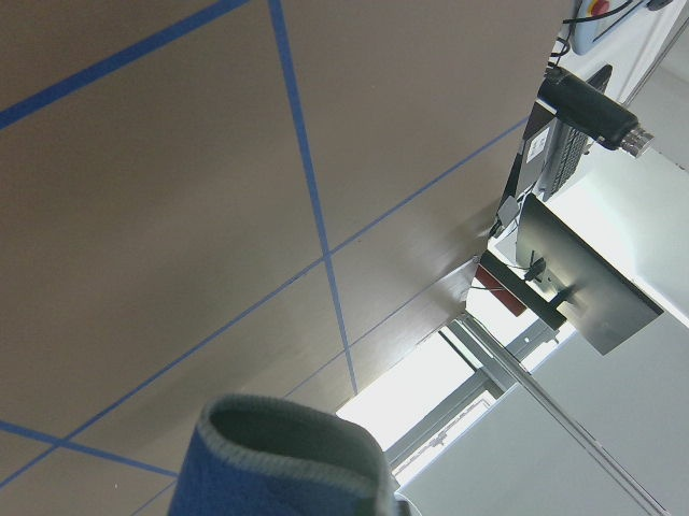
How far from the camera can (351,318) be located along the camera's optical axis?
0.937 m

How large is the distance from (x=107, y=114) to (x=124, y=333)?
0.267 m

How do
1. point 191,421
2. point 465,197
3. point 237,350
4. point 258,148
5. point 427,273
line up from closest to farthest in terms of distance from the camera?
point 258,148
point 237,350
point 191,421
point 465,197
point 427,273

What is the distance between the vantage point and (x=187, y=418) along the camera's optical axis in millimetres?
781

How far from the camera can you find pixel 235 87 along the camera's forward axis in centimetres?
39.7

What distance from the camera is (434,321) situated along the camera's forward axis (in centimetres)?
137.5

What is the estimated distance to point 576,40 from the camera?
2.928 ft

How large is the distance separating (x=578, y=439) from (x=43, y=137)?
1390 millimetres

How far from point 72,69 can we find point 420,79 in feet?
1.155

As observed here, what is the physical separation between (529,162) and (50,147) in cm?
94.2

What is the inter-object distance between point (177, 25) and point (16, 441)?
479 mm

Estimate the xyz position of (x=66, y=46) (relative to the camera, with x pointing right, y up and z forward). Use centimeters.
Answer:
(-16.6, 12.8, 29.7)

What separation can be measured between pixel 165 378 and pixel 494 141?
1.944 ft

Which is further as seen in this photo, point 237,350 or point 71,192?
point 237,350

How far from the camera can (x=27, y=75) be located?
29.4 cm

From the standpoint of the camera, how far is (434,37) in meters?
0.509

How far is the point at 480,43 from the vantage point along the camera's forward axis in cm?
56.7

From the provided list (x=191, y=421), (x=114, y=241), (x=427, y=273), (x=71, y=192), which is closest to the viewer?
(x=71, y=192)

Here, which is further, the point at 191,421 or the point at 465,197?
the point at 465,197

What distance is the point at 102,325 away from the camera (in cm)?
49.7

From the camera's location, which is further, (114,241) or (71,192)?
(114,241)

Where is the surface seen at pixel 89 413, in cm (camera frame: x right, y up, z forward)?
(-30.3, -18.1, 59.4)

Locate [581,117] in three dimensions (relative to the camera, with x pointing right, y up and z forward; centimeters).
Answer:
(44.9, 27.2, 94.8)
